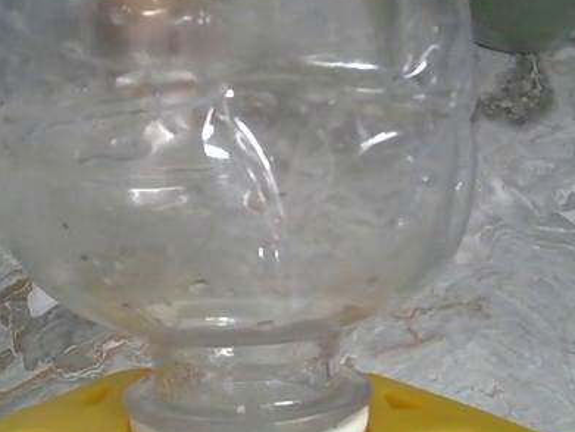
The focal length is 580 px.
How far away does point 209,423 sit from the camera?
7.0cm

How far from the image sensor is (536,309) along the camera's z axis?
0.367 meters

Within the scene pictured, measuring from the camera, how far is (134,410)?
7.5 cm

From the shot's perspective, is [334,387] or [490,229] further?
[490,229]

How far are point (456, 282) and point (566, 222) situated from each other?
120 millimetres

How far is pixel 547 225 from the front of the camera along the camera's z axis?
409 mm

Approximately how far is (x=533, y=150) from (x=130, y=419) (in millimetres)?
431

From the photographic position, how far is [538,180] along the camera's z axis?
43.1 centimetres

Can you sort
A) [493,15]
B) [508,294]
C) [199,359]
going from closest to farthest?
[199,359], [508,294], [493,15]

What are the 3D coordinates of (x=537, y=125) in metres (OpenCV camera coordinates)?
(0.195, -0.071, 0.463)

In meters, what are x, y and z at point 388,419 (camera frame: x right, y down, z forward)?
(0.013, 0.026, 0.076)

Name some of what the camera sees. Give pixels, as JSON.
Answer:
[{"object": "bottle", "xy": [225, 103]}]

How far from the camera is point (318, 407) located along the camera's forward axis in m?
0.073

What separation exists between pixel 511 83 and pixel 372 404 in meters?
0.455

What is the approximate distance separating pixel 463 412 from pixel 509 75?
458 millimetres

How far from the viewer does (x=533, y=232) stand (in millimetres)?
400

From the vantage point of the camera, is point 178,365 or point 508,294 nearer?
point 178,365

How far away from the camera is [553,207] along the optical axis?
42.0 centimetres
